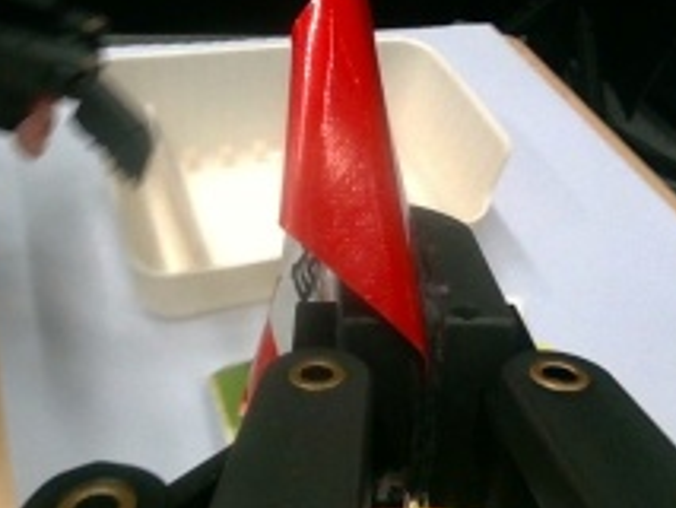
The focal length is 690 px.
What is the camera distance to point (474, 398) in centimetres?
8.0

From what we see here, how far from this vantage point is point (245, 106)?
0.462 meters

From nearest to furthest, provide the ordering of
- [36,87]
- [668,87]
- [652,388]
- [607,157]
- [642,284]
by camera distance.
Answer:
1. [36,87]
2. [652,388]
3. [642,284]
4. [607,157]
5. [668,87]

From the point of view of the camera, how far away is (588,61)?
159.0cm

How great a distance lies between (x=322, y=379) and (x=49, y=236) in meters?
0.393

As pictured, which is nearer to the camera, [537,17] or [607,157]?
[607,157]

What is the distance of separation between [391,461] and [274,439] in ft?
0.085

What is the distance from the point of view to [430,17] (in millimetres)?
1612

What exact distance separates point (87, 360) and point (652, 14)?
4.855 ft

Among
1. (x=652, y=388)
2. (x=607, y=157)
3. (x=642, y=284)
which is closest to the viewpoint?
(x=652, y=388)

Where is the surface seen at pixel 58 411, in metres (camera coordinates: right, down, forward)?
(-0.142, 0.080, 0.351)

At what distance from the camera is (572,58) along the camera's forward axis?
1.641m

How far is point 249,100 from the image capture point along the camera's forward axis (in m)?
0.459

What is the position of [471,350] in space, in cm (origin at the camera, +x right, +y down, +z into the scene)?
(1.5, 1.1, 7.9)

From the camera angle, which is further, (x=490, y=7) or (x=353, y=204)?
(x=490, y=7)

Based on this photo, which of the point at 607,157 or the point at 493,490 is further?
the point at 607,157

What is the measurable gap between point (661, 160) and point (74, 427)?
163.5 cm

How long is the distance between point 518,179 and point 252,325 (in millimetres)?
258

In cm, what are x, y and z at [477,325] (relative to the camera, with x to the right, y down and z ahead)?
(1.6, 0.8, 7.8)

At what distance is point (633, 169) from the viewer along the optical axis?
1.942ft

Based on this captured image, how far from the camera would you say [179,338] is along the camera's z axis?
0.392 meters

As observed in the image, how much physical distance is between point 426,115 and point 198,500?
1.478ft

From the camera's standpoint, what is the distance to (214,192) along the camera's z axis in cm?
47.1
